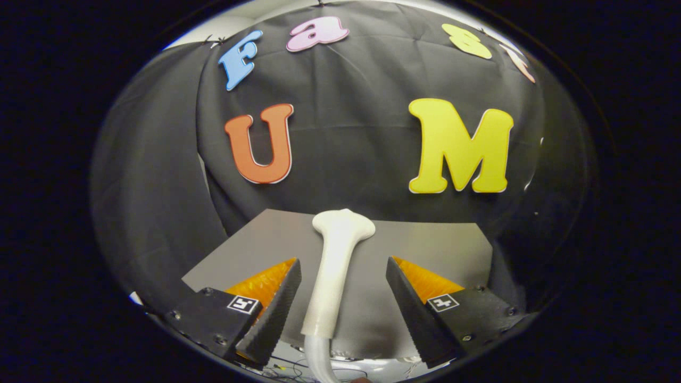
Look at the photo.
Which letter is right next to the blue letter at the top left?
The pink letter a

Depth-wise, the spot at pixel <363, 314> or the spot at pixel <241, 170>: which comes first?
The closer one is the spot at pixel <363, 314>.

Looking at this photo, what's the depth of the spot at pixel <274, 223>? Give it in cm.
Approximately 29.9 cm.

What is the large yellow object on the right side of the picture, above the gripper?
It is a yellow letter M.

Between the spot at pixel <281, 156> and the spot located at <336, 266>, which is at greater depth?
The spot at pixel <281, 156>, by depth.

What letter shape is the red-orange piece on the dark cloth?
A letter U

